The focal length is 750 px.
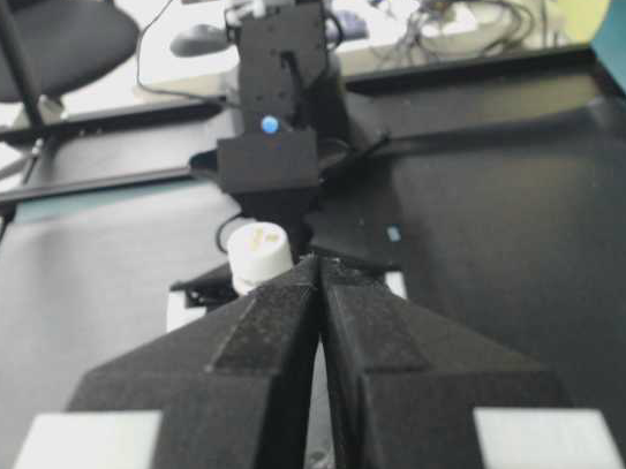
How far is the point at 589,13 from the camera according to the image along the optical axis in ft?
4.10

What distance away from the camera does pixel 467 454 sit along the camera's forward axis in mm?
76

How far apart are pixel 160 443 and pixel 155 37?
126.6cm

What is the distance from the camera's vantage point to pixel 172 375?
0.285ft

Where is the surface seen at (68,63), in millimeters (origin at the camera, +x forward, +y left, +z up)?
(1731, 561, 392)

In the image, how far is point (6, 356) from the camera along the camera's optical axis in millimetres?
627

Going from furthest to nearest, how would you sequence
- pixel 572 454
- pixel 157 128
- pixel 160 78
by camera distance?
pixel 160 78 → pixel 157 128 → pixel 572 454

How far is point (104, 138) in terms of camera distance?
0.93m

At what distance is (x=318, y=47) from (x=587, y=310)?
0.29 metres

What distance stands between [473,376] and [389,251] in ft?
1.96

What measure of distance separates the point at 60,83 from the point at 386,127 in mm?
1099

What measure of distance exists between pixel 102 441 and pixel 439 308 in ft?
1.81

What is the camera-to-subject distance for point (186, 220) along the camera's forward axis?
2.505ft

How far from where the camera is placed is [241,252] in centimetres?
37.3

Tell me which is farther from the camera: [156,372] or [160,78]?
[160,78]

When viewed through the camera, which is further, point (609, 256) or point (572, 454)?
point (609, 256)

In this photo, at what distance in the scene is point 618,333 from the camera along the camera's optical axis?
1.856 feet

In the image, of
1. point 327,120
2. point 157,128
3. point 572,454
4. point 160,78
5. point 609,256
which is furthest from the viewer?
point 160,78

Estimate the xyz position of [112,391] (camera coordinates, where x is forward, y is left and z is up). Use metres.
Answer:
(0.082, 0.022, -0.017)

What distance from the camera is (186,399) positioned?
0.08 meters

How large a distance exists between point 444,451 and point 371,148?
0.73 metres

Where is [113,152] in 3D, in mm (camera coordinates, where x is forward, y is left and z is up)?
(896, 238, 98)

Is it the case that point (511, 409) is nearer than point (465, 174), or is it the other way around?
point (511, 409)
